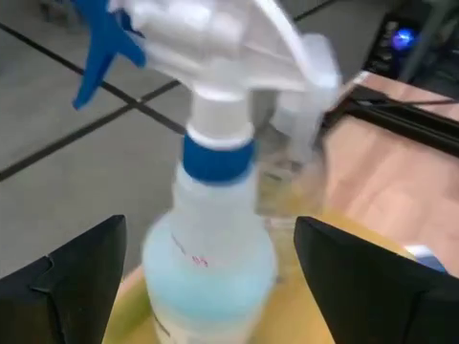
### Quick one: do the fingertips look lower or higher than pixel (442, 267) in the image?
Higher.

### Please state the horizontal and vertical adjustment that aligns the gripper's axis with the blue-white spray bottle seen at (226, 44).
0.2in to the right / 2.4in up.

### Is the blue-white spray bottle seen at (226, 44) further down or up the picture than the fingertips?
Up.

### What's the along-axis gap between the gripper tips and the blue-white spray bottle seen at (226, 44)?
1.1in.

